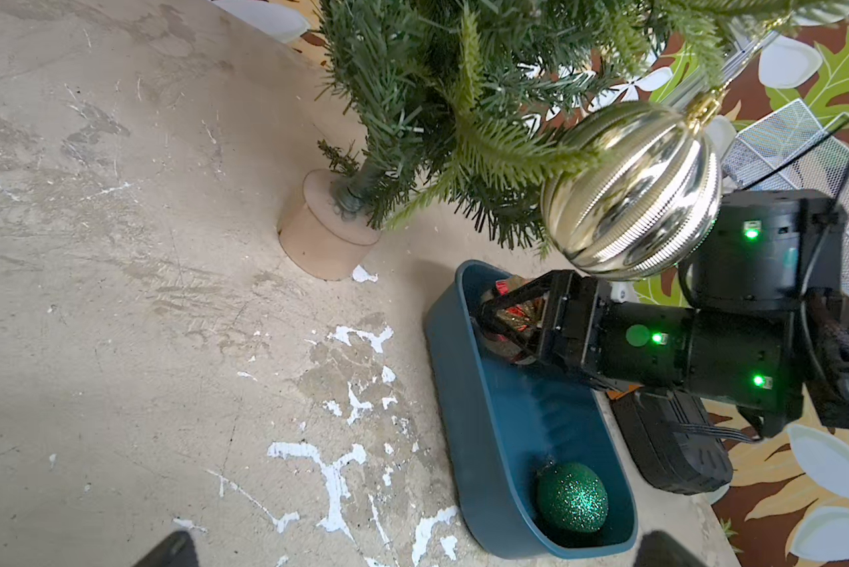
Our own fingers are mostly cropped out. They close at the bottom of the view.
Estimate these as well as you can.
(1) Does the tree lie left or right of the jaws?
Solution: right
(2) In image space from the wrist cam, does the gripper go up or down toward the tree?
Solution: up
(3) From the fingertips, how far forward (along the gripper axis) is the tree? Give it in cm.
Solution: 13.4
